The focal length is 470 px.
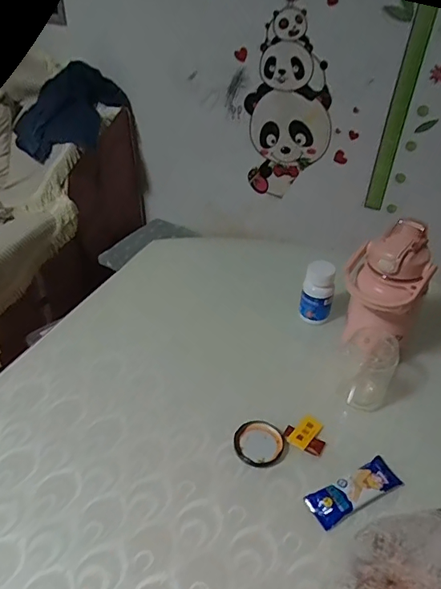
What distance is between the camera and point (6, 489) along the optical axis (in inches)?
22.61

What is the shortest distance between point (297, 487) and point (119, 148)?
1513 millimetres

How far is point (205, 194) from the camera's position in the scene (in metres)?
1.845

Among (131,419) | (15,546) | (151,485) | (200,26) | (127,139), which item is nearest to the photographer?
(15,546)

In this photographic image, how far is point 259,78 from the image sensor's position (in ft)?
5.040

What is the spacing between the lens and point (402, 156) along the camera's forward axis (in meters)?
1.493

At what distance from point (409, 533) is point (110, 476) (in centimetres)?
38.5

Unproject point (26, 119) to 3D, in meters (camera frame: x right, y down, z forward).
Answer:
(-0.674, -0.604, 1.640)

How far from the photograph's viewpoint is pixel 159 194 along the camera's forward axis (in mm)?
1929

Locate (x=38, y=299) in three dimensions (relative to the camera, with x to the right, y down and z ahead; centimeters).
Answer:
(-60.5, 1.7, 157.7)

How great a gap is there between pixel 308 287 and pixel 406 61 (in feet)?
3.461

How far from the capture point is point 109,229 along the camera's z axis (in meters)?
1.886

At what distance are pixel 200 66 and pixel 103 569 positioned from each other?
57.55 inches

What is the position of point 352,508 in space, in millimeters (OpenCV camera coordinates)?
(155, 251, 557)

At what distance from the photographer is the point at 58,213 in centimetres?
157.7

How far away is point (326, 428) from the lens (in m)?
0.707

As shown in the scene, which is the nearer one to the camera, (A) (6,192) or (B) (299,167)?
(B) (299,167)

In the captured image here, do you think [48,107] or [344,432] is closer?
[344,432]

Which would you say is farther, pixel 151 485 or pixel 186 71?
pixel 186 71

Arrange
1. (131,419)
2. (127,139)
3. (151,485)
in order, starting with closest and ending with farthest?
(151,485), (131,419), (127,139)

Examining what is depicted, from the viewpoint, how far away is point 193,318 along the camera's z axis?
791mm

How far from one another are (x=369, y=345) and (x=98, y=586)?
0.475m

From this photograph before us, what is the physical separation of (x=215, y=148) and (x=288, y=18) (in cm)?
46.6
